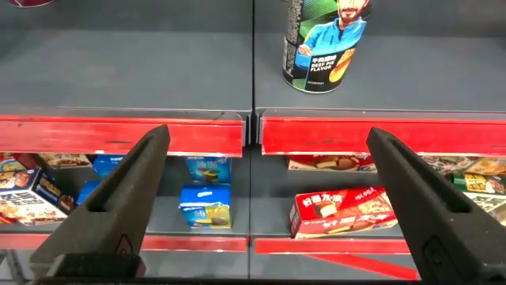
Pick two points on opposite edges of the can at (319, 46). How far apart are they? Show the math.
True size ≈ 6.7 cm
Endpoints: (284, 46), (356, 46)
Apparent size = 356 - 284 = 72 px
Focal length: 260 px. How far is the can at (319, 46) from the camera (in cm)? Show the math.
Depth = focal length × true size / apparent size = 260 × 6.7 / 72 = 24.2 cm
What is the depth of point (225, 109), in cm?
26.1
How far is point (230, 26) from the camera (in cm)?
34.8
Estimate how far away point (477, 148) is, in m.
0.270
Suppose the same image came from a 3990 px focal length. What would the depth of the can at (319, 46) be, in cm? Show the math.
Depth = focal length × true size / apparent size = 3990 × 6.7 / 72 = 371.3 cm
